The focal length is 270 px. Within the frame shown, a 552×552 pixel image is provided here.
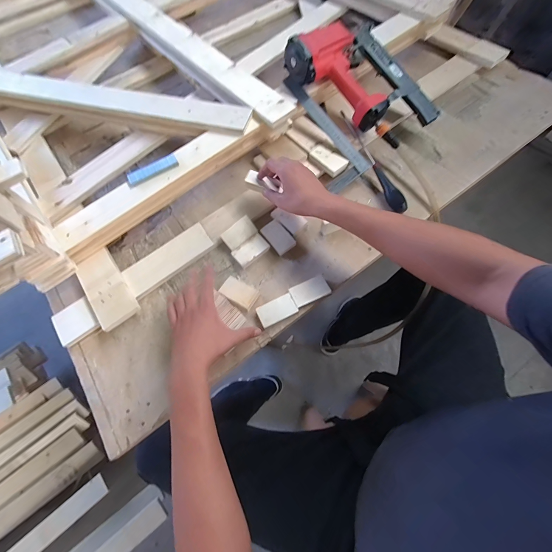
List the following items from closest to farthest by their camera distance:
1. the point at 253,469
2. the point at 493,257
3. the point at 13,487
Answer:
the point at 493,257 < the point at 253,469 < the point at 13,487

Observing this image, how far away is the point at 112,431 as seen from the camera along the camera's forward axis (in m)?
0.458

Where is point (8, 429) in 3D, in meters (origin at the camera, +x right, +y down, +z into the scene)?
(-0.962, 0.553, 0.961)

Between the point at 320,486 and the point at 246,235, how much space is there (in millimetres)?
489

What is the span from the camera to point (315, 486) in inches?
18.93

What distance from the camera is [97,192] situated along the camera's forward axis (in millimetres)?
659

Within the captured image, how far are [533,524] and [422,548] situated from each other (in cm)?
10.0

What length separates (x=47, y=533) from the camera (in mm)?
875

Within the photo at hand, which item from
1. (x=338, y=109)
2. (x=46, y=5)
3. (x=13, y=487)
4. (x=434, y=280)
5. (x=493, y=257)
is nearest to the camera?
(x=493, y=257)

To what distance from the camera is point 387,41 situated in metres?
0.817

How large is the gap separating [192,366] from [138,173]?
1.389ft

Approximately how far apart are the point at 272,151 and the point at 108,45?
0.701m

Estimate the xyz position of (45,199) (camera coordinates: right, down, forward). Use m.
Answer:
(-0.511, -0.170, 0.592)

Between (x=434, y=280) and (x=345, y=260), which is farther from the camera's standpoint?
(x=345, y=260)

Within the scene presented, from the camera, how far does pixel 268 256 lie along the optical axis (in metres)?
0.557

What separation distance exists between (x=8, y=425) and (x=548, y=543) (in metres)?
1.431

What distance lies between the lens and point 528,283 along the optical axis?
11.17 inches

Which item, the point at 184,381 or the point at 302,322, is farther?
the point at 302,322

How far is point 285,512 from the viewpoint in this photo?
0.469 m

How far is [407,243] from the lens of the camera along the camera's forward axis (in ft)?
1.291

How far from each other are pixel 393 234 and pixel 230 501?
1.370 feet

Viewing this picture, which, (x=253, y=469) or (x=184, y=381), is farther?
(x=253, y=469)

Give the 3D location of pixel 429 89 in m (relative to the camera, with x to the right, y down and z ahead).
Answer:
(0.476, -0.576, 0.827)
